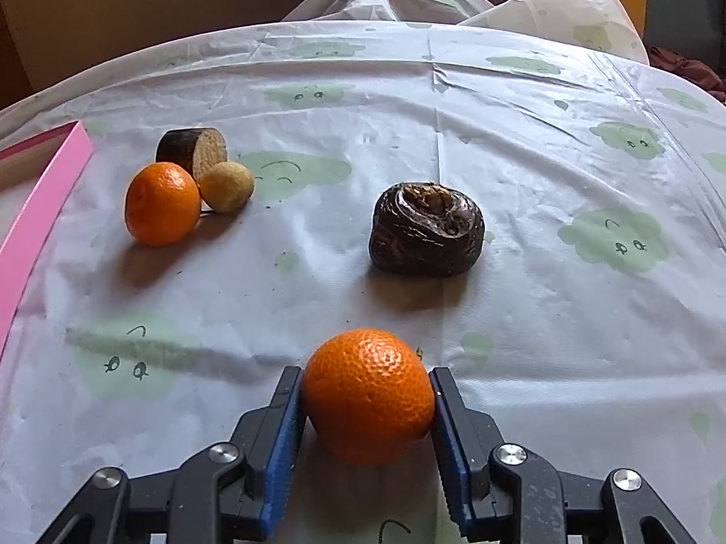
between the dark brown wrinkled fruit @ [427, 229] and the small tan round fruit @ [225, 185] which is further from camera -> the small tan round fruit
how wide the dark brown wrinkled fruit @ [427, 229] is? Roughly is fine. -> about 4 cm
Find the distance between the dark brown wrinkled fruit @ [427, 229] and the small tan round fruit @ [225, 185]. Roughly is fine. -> about 10 cm
